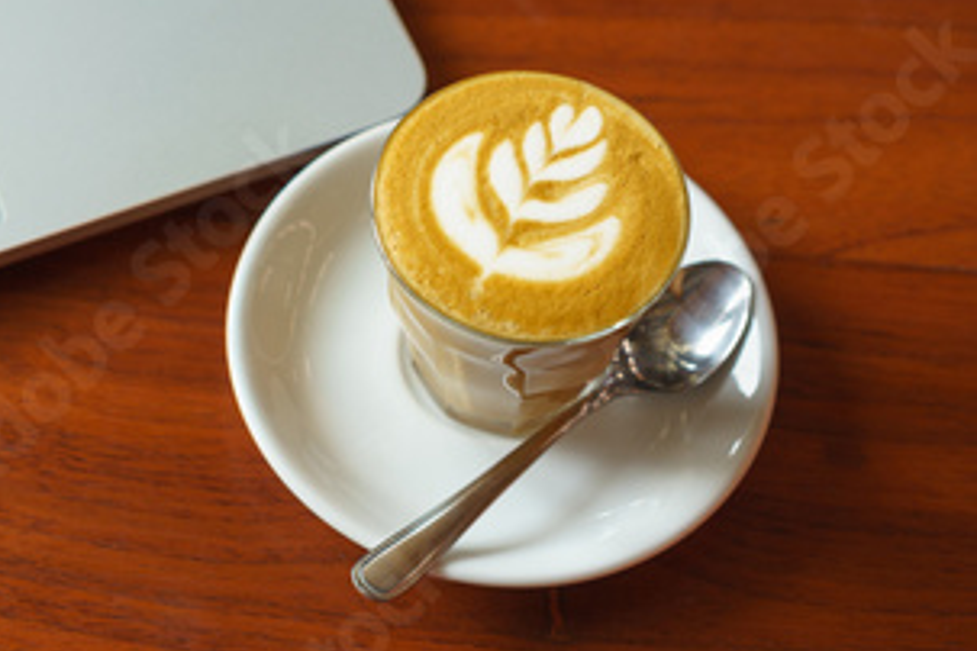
- Tell me how wide the white saucer seen at x=427, y=456 is.
A: 0.257 m
B: 0.549 m
C: 0.120 m
- C
- How wide does the coffee cup seen at x=523, y=240 measure?
A: 0.032 m
B: 0.045 m
C: 0.064 m
D: 0.022 m
- C
- length the spoon seen at x=630, y=372 please
A: 0.217 m
B: 0.112 m
C: 0.420 m
- B
- What's the camera's distance to the white saucer seen at x=427, y=456?
A: 0.292 m
B: 0.166 m
C: 0.515 m
D: 0.094 m
- C
- how far between the white saucer seen at x=427, y=456 and the spoon seen at x=630, y=372
A: 0.023 m
B: 0.050 m
- B
